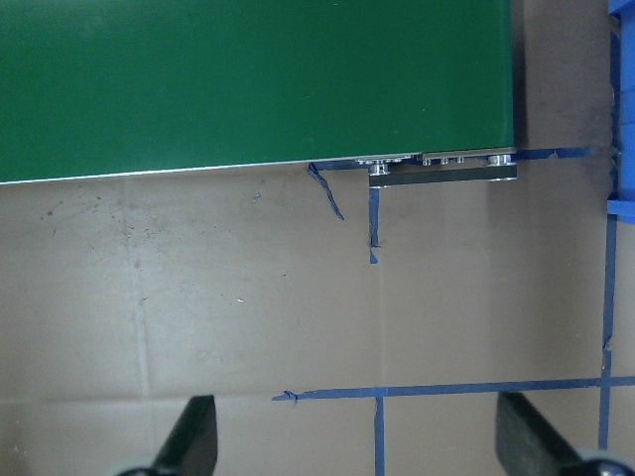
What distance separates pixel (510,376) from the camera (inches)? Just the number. 19.0
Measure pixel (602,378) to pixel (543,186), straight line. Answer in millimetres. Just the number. 212
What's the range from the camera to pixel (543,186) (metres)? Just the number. 0.458
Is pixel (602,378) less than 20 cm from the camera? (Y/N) N.
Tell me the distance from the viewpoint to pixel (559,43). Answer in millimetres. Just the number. 441
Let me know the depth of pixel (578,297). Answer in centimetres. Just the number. 47.1
